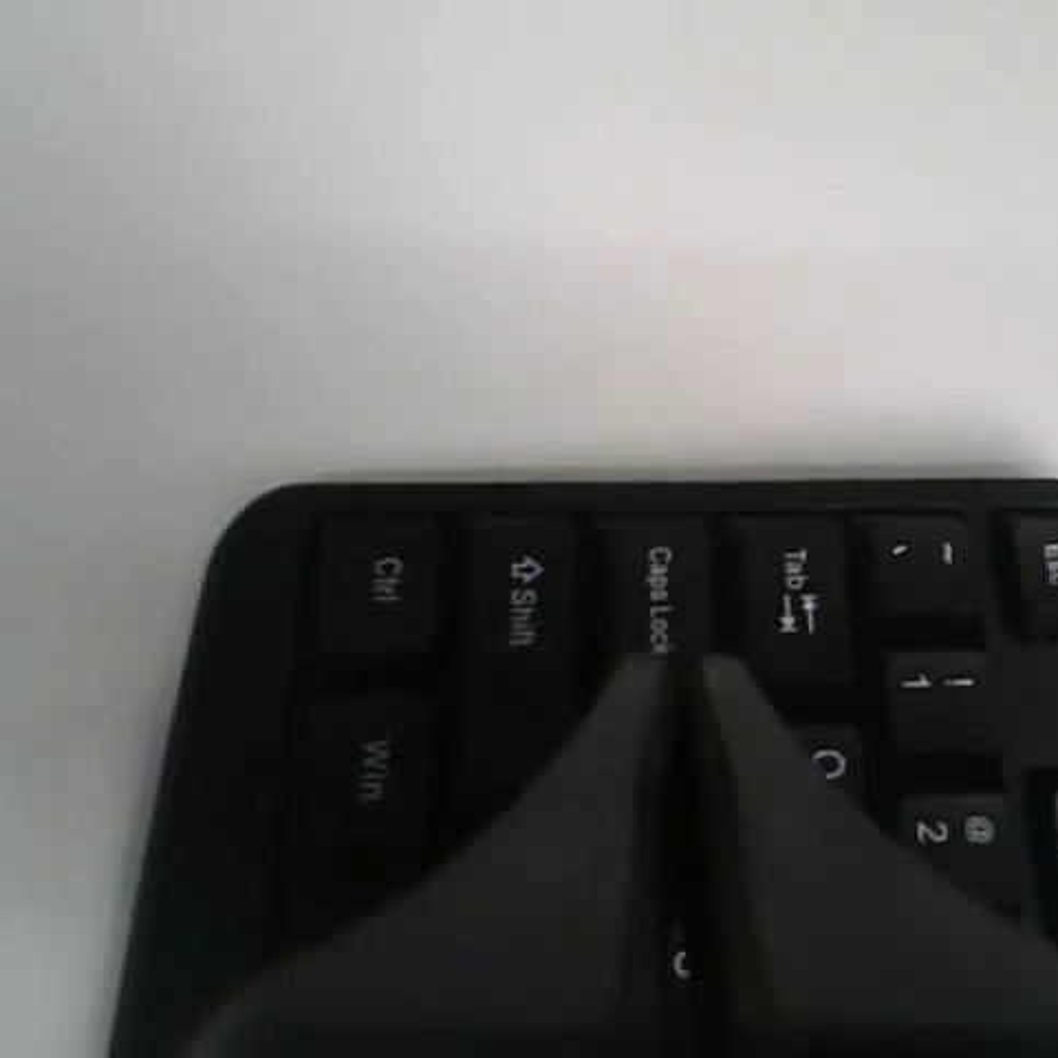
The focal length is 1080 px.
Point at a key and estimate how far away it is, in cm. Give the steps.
Pixel: (375, 571)
Edge pixels: (379, 519), (379, 657)
Apparent span = 657 - 519 = 138 px
Actual span ≈ 2.0 cm
Depth = focal length · actual span / apparent span = 1080 · 2.0 / 138 = 15.7 cm
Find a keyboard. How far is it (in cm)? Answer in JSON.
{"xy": [964, 644], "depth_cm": 15.2}
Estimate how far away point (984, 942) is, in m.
0.06
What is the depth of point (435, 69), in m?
0.20
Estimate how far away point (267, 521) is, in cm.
15.4
